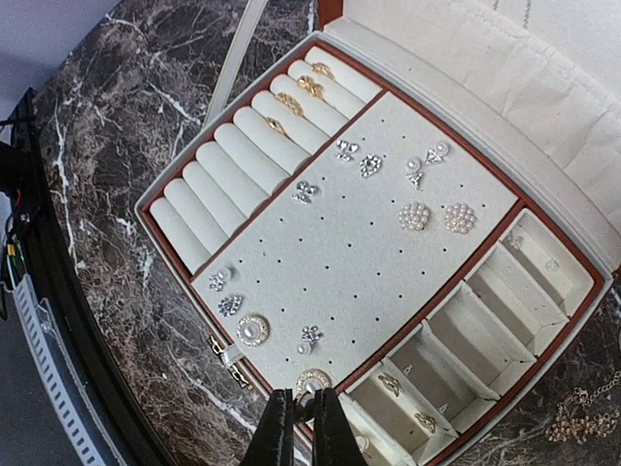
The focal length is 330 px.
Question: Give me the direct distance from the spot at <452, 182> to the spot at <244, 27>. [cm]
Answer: ~13.2 centimeters

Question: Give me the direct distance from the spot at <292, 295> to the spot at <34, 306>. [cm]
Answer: ~33.1 centimeters

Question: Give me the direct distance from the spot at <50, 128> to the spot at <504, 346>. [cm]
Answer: ~53.5 centimeters

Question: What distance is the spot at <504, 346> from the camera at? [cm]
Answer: ~13.5 centimeters

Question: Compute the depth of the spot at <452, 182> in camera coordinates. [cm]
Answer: ~14.5 centimeters

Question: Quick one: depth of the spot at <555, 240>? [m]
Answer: ~0.125 meters

